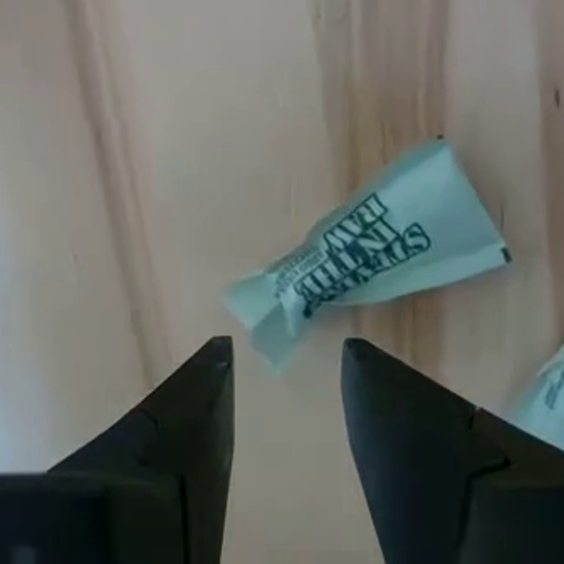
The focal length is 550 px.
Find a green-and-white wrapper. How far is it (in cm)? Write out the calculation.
Pixel: (412, 237)
Edges: (232, 312), (477, 198)
Size in the image = √((477 - 232)² + (312 - 198)²) = 270 px
Real size ≈ 6.1 cm
Distance = focal length · real size / size in the image = 550 · 6.1 / 270 = 12.4 cm
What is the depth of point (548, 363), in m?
0.122
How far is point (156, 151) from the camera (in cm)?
13.1
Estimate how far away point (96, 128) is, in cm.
13.3
